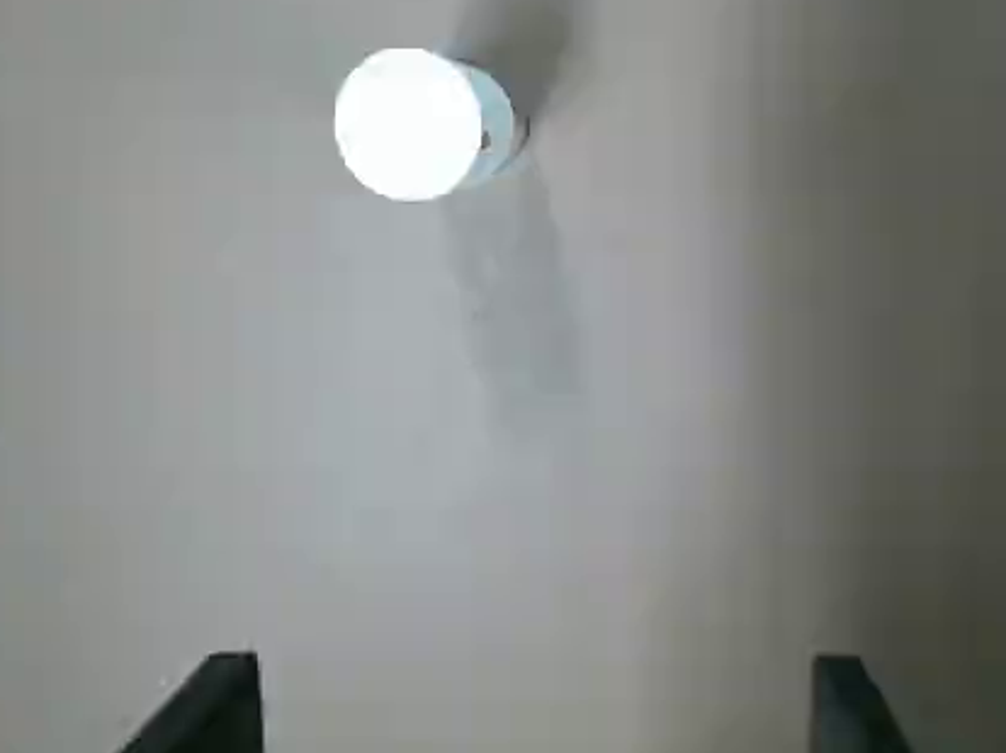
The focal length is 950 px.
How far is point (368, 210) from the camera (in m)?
0.560
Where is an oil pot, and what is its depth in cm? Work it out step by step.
Position in the image: (411, 125)
Endpoints: (431, 52), (431, 200)
Size in the image = 200 - 52 = 148 px
Real size ≈ 5.8 cm
Distance = focal length × real size / size in the image = 950 × 5.8 / 148 = 37.2 cm
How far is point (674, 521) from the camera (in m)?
0.604
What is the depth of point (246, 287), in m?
0.574
